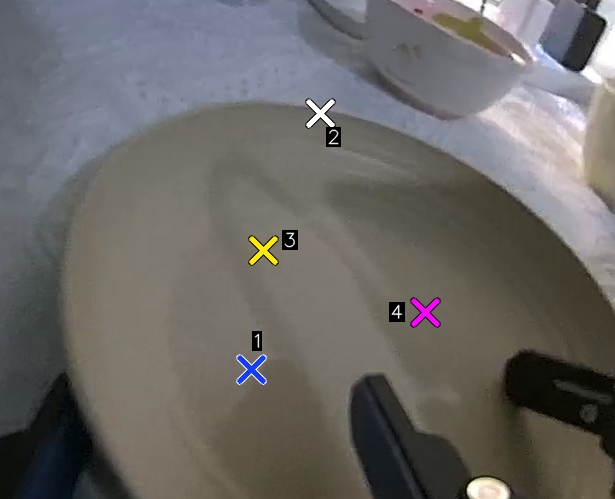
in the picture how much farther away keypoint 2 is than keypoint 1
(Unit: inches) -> 2.7 inches.
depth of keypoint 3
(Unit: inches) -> 6.8 inches.
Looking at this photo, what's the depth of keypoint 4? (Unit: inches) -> 7.3 inches.
